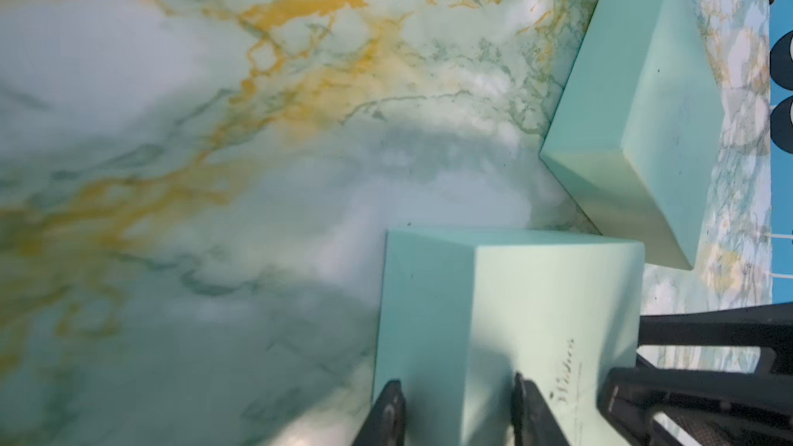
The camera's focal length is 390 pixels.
<question>lateral/vertical alignment correction for the small green box at (531, 312)</question>
<answer>Along its own axes, the gripper should go toward the small green box at (531, 312) by 2.2 centimeters right and 1.5 centimeters up.</answer>
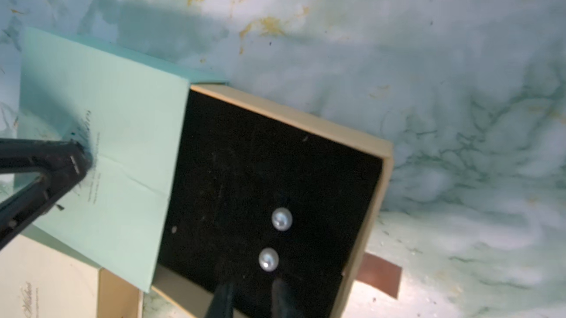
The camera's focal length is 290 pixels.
<question>lateral/vertical alignment correction for the mint-green card sleeve at (104, 129)</question>
<answer>Along its own axes, the gripper should go toward the mint-green card sleeve at (104, 129) by 6.3 centimeters left and 3.1 centimeters up.</answer>
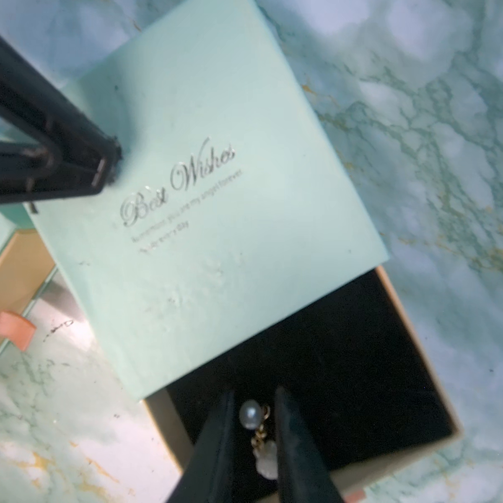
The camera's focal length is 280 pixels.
<question>lateral/vertical alignment correction for the open drawer at (372, 369)</question>
<answer>Along its own axes, the gripper should go toward the open drawer at (372, 369) by 4.0 centimeters right and 1.4 centimeters up.</answer>
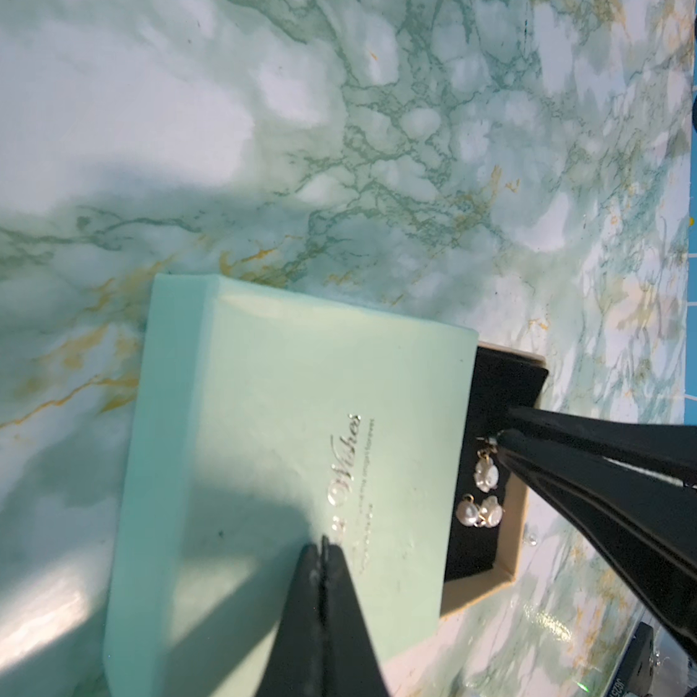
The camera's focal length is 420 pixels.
<question>lateral/vertical alignment correction for the mint jewelry box at (279, 432)</question>
<answer>Along its own axes, the gripper should go toward the mint jewelry box at (279, 432) by 0.6 centimeters left and 3.0 centimeters up.</answer>
